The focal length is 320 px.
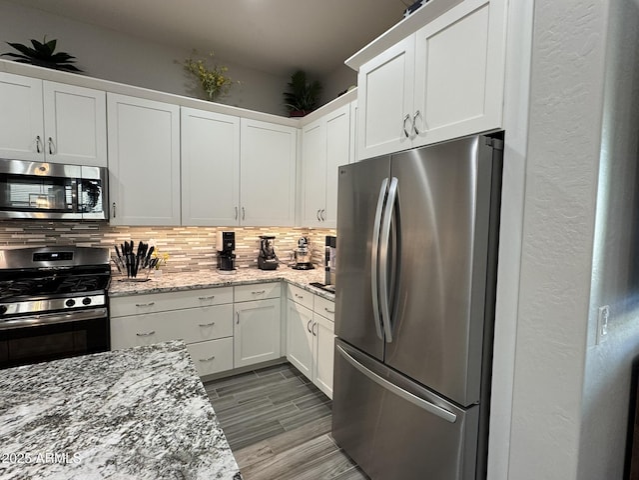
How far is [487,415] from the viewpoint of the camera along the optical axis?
1347mm

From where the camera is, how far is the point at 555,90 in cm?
113

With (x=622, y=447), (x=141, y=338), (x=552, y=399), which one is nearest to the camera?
(x=552, y=399)

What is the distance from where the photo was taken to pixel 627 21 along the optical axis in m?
1.10

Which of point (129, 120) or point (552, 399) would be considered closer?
point (552, 399)

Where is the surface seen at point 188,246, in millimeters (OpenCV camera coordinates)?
(-1290, 64, 3150)

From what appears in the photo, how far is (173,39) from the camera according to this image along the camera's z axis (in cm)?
288

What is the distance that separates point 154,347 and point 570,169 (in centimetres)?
161

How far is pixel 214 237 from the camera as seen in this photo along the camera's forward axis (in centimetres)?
329

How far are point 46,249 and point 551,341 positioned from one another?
10.8 ft

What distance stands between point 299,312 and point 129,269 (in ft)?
4.83

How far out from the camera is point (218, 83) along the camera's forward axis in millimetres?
3027

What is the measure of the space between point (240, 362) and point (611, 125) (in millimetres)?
2891

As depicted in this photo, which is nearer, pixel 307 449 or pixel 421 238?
pixel 421 238

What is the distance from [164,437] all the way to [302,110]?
3192 mm

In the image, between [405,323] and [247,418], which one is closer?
[405,323]

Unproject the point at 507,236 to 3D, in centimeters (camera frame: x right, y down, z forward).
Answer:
(74, -1, 127)

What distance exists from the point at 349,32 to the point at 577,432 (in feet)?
9.86

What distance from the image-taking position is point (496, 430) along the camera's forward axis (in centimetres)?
131

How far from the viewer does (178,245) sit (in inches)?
122

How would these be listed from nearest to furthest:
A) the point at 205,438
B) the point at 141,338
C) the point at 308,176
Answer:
1. the point at 205,438
2. the point at 141,338
3. the point at 308,176

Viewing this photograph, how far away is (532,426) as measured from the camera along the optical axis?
47.0 inches

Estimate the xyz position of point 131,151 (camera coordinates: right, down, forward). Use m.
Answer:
(-1.53, -0.72, 2.60)
